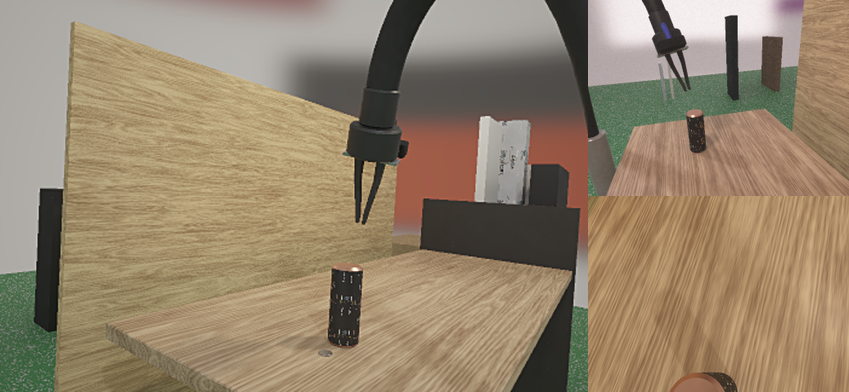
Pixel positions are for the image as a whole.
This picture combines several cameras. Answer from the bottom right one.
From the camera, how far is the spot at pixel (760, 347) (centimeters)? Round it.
About 31 cm.
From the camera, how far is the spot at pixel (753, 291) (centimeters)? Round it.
About 34 cm.
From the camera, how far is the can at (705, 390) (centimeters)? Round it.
About 18 cm.
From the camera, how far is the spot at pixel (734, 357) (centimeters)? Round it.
About 31 cm.
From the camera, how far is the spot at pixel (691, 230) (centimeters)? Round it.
About 40 cm.
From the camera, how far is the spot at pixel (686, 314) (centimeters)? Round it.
About 35 cm.
